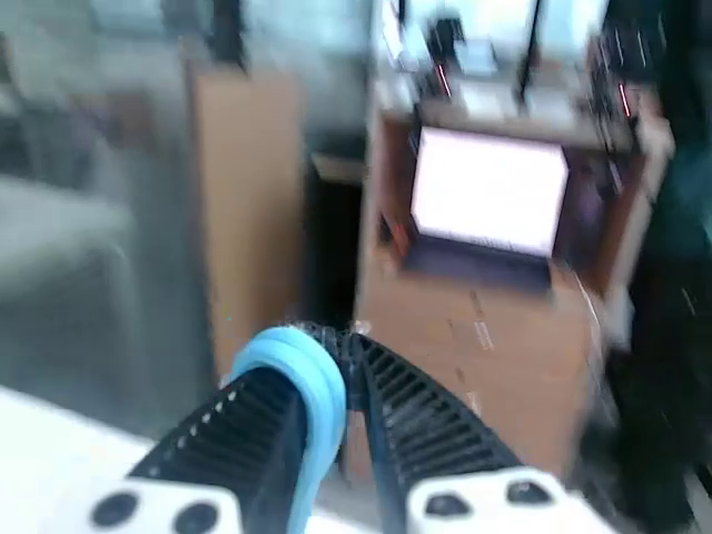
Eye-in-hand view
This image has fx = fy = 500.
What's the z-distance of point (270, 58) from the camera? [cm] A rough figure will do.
134 cm
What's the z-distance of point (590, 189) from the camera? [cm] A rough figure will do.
104 cm
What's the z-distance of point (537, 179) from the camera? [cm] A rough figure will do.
111 cm
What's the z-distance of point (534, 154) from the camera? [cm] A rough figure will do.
109 cm
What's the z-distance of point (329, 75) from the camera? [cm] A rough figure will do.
166 cm
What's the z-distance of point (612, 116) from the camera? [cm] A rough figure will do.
92 cm
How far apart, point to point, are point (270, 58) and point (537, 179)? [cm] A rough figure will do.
76 cm
